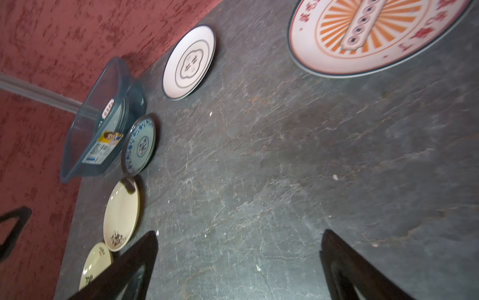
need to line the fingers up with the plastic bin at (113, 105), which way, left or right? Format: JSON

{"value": "left"}

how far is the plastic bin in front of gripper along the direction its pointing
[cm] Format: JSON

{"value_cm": 34.0}

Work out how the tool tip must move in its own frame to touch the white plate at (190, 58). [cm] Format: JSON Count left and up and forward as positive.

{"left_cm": 10.8, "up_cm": 8.0, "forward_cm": 39.7}

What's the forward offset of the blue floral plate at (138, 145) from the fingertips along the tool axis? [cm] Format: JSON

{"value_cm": 34.5}

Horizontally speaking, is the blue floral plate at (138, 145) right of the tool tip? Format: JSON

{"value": false}

